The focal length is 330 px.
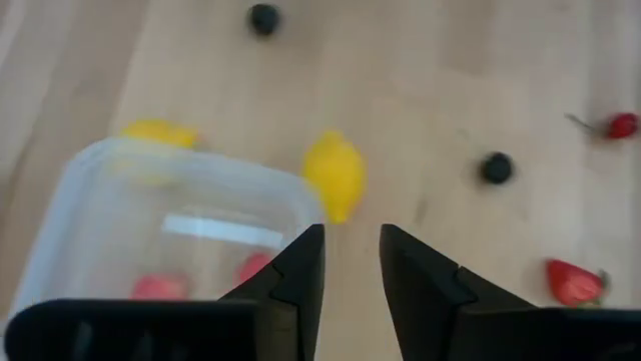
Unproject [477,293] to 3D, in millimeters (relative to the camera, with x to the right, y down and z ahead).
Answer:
(30, 21, 63)

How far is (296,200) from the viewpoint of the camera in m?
0.177

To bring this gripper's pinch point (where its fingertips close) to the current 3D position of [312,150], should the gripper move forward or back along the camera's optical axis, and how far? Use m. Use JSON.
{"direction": "forward", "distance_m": 0.117}

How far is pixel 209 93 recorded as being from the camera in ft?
0.787

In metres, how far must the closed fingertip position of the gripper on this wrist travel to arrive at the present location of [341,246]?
0.127

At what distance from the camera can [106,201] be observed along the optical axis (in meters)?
0.219

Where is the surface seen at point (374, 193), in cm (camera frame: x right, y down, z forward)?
(3.8, 0.7, 24.3)

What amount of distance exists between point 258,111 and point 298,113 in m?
0.030

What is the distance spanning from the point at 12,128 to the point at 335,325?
0.847 feet

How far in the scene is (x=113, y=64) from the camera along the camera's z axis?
234 millimetres

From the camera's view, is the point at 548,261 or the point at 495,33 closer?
the point at 548,261

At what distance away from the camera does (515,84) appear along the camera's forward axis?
0.274 meters

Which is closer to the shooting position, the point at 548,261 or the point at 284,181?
the point at 284,181

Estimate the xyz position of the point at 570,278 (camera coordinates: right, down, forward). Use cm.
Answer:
(18.3, 7.0, 23.7)

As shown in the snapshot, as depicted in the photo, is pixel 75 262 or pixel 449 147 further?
pixel 449 147

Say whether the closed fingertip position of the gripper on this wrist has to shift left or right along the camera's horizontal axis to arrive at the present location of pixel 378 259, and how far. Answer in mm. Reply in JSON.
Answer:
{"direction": "right", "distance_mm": 30}

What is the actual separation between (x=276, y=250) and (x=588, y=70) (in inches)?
12.29

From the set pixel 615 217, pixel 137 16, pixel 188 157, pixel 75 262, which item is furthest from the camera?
pixel 615 217

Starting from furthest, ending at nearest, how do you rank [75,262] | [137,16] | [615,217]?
[615,217] > [137,16] > [75,262]

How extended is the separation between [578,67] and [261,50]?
27.6 cm

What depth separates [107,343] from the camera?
1.38 inches

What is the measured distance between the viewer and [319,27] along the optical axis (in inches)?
10.22

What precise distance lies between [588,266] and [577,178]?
0.071 metres

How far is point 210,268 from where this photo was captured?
8.68 inches

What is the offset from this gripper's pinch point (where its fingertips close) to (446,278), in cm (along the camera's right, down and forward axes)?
(1.6, 0.1, -4.1)

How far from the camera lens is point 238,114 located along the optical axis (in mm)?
240

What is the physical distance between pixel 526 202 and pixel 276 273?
255 mm
